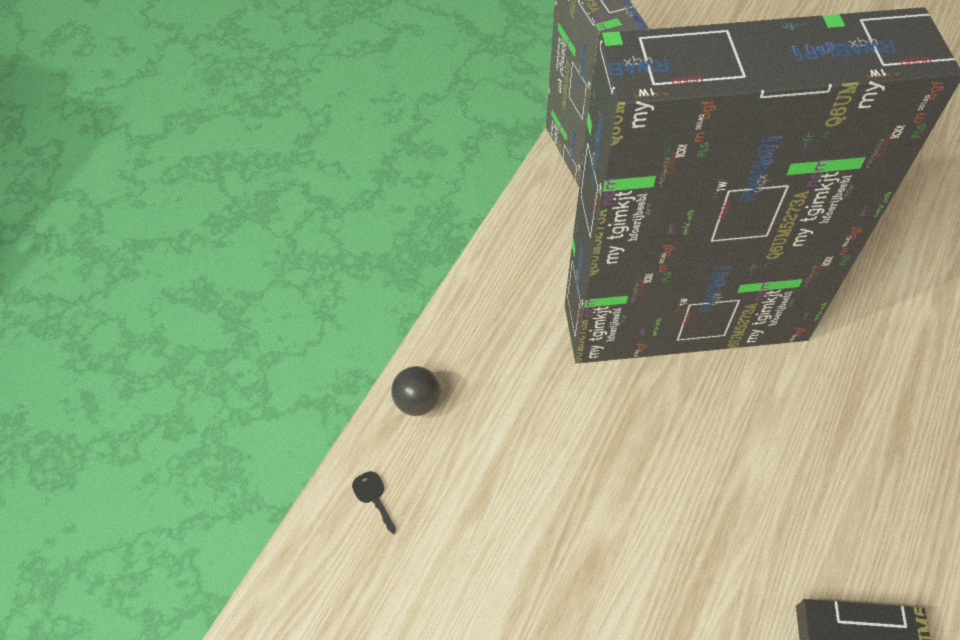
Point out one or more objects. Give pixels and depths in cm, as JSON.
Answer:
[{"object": "box", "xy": [742, 174], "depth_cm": 55.4}]

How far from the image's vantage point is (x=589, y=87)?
2.424ft

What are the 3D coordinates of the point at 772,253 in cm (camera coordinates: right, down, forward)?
(20.8, -4.7, 63.2)

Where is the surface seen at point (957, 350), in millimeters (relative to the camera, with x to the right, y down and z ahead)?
(398, 25, 742)

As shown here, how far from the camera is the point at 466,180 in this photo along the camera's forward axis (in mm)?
1738

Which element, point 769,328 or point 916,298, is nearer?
point 769,328

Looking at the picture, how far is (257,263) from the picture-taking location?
1637mm

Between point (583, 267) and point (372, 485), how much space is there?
23.0 centimetres

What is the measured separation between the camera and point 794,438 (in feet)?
2.30

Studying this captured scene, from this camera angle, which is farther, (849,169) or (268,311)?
(268,311)

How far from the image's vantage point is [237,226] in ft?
5.52

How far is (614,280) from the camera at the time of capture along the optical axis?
25.17 inches

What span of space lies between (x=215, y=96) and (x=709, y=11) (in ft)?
3.98

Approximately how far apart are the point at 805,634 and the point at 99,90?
1.78 m

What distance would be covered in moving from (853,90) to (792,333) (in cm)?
27.5

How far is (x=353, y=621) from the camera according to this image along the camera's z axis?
0.63m

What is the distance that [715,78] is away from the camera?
19.72 inches

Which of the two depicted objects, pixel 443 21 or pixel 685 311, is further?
pixel 443 21
